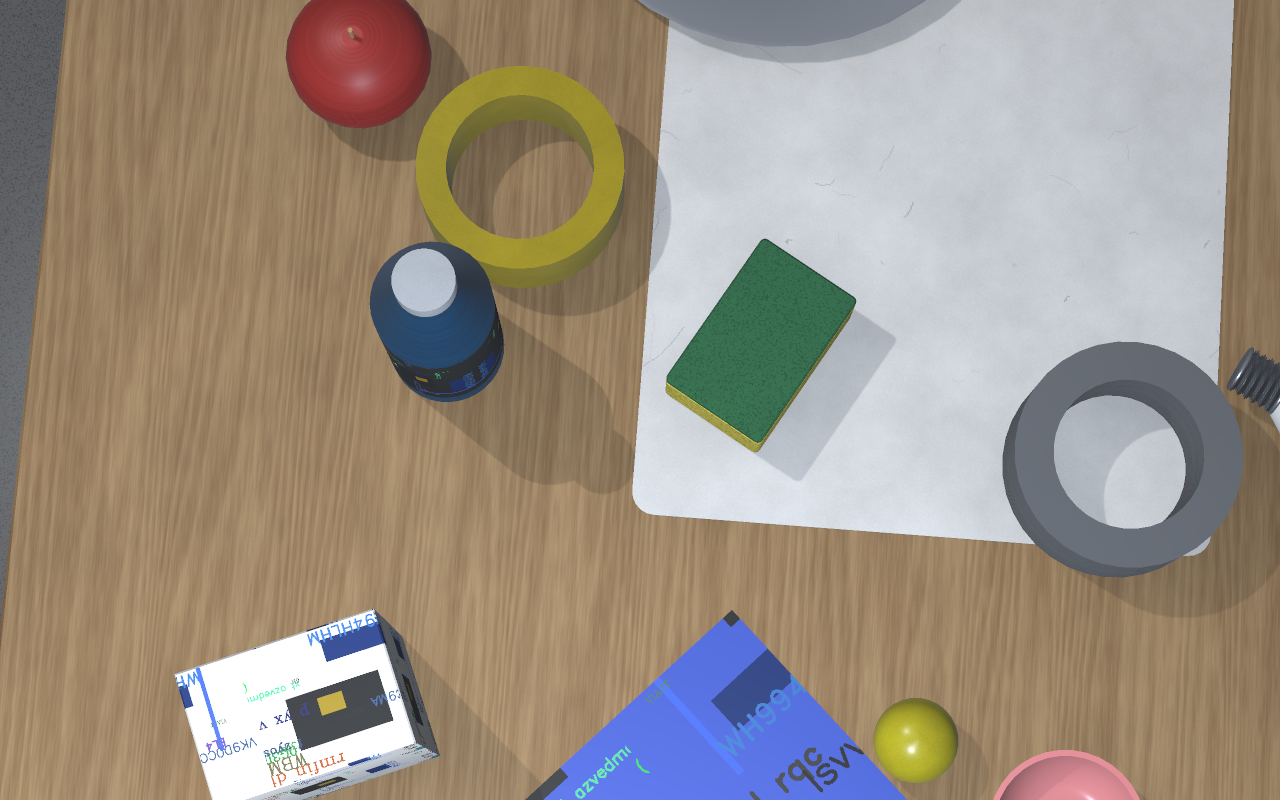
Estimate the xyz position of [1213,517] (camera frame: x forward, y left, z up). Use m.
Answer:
(1.377, -0.288, -0.059)

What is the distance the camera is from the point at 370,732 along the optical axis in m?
1.250

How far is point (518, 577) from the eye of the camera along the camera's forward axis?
1.421 m

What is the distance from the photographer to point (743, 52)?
1.467 m

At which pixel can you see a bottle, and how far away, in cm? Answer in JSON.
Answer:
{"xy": [438, 321], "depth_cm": 129.8}

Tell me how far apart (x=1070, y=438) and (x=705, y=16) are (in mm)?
294

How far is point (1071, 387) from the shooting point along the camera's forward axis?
1388mm

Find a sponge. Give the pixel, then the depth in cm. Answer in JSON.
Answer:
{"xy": [759, 345], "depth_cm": 139.9}

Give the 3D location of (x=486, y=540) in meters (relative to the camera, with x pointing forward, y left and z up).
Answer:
(1.424, 0.080, -0.073)

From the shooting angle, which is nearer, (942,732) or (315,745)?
(315,745)

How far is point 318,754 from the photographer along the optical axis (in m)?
1.248

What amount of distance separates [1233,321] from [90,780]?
2.098 feet

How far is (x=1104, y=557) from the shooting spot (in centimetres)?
137.4

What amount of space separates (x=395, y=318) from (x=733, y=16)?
277 mm

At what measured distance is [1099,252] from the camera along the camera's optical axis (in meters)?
1.449

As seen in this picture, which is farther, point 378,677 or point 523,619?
point 523,619

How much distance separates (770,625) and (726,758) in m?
0.073

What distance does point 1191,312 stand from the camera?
4.737 ft
